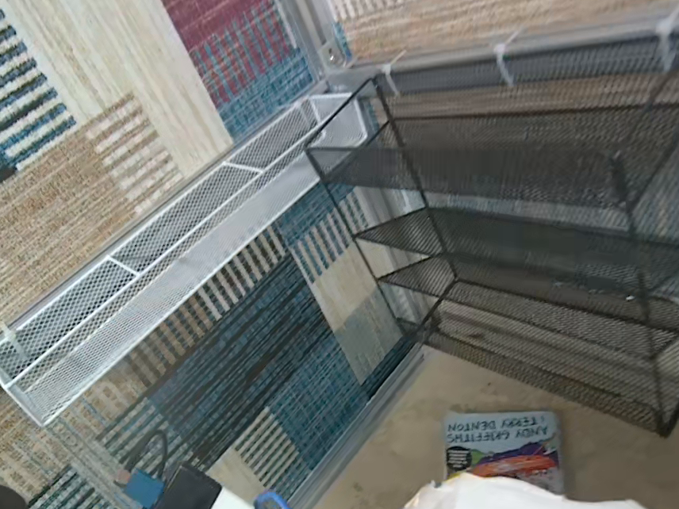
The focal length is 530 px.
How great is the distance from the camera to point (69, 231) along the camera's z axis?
0.530 m

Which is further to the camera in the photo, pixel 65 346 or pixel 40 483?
pixel 40 483

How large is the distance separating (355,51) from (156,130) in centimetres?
25.7

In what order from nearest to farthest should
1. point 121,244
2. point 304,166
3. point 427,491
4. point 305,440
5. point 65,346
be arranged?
point 427,491 < point 65,346 < point 121,244 < point 304,166 < point 305,440

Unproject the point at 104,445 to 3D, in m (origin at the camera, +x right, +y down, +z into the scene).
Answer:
(-0.268, 0.204, 0.575)

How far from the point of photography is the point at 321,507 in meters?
0.671

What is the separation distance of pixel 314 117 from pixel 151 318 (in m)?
0.284

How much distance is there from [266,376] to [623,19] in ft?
1.727

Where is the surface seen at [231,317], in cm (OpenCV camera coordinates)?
(-13.9, 7.7, 66.7)

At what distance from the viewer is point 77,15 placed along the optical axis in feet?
1.702

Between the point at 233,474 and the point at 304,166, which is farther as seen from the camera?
the point at 233,474

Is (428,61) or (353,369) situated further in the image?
(353,369)

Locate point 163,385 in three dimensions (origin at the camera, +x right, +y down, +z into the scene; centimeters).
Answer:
(-21.1, 14.8, 61.4)

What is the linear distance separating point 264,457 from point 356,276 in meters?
0.278

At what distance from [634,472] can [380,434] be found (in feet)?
1.003

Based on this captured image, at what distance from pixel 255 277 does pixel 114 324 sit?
0.218m

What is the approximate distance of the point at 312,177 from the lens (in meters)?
0.595

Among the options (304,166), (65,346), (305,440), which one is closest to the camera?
(65,346)

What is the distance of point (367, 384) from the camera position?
0.847 m

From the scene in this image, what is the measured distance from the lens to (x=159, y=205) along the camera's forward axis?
0.591 metres

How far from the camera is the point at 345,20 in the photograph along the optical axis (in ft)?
2.153

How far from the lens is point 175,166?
600 millimetres

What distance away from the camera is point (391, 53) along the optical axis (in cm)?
63.6
